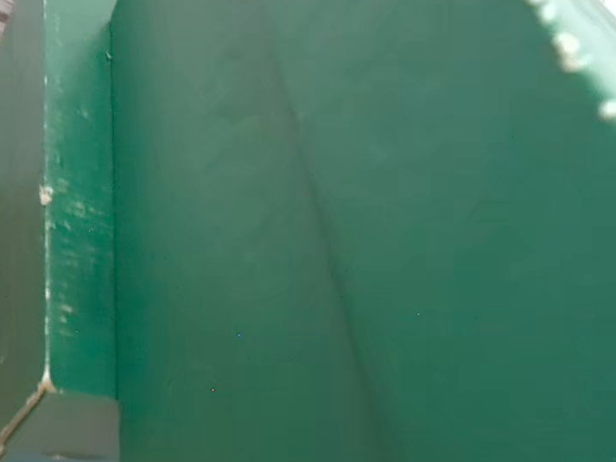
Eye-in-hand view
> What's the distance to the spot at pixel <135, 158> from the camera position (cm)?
18.6 cm
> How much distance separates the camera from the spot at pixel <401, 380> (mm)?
88 mm
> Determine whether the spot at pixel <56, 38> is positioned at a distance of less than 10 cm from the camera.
no
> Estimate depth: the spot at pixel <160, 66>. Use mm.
186 mm
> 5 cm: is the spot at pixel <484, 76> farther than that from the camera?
yes
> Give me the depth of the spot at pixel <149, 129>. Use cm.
18.2 cm
